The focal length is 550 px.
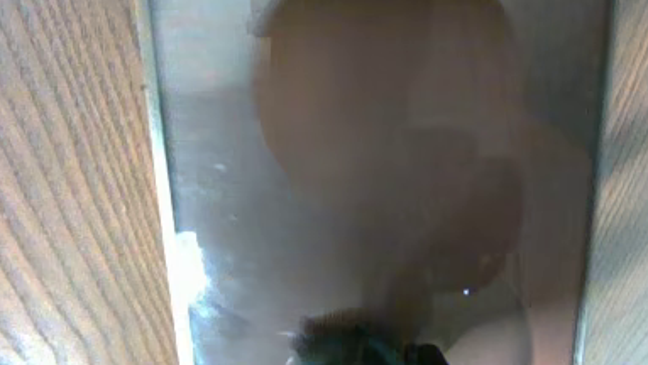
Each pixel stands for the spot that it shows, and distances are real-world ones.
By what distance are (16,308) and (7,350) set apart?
2.7 cm

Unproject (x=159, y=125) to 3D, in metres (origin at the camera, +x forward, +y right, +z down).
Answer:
(0.182, -0.051, -0.018)

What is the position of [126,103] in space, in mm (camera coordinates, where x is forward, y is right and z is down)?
(174, -58, -24)

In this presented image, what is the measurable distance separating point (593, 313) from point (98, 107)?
36.4cm

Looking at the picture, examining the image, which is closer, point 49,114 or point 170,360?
point 49,114

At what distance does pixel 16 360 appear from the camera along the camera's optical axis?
242mm

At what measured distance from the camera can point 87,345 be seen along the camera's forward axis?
248 mm

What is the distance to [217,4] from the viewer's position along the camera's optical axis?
14.9cm

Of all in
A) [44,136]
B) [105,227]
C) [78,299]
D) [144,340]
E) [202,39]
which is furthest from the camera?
[144,340]

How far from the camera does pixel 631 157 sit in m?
0.265

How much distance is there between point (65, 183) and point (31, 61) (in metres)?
0.045

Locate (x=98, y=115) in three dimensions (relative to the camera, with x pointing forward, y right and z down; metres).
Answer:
(0.174, -0.066, -0.020)

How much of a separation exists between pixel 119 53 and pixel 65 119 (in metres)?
0.028

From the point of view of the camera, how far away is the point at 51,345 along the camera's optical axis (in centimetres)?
24.2

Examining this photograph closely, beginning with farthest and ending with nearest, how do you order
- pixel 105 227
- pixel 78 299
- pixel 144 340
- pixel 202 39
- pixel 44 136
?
pixel 144 340, pixel 78 299, pixel 105 227, pixel 44 136, pixel 202 39

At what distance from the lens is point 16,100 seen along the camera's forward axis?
16.5 centimetres

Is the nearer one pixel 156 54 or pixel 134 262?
pixel 156 54

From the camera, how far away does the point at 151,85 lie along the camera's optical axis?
6.73 inches

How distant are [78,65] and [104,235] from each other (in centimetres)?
7.0

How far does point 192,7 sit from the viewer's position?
0.491 feet

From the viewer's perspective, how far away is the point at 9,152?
176 mm

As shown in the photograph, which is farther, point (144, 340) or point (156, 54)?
point (144, 340)
